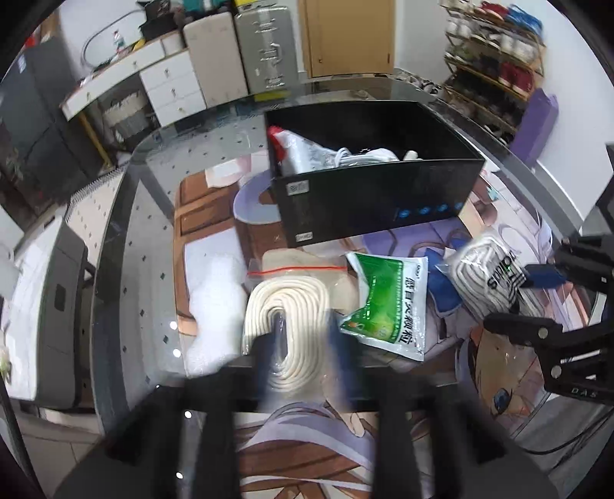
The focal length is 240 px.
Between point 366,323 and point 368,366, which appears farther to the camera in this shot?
point 366,323

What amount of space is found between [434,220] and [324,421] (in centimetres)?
19.3

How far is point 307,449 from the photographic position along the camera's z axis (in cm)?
11.2

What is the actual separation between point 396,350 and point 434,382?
73 millimetres

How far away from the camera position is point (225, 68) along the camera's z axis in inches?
41.92

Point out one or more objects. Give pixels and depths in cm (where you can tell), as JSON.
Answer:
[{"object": "green packet", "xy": [387, 303], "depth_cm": 14.7}, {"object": "open black box", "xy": [376, 203], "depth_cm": 16.7}, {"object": "round glass table", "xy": [127, 268]}]

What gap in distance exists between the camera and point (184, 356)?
150 mm

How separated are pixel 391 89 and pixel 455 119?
0.203m

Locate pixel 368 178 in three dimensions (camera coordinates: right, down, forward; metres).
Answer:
(0.041, -0.050, 0.145)

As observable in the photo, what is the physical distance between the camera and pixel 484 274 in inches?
4.69

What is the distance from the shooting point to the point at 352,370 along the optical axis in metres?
0.081

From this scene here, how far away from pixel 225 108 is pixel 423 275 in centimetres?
51.7

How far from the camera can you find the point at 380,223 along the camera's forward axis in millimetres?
188

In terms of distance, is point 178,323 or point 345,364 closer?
point 345,364

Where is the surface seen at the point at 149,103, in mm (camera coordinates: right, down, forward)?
(-1061, -1024, 1082)

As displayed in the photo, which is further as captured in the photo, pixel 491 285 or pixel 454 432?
pixel 491 285

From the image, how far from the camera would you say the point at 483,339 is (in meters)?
0.137

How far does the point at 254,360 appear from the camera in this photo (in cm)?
8.5
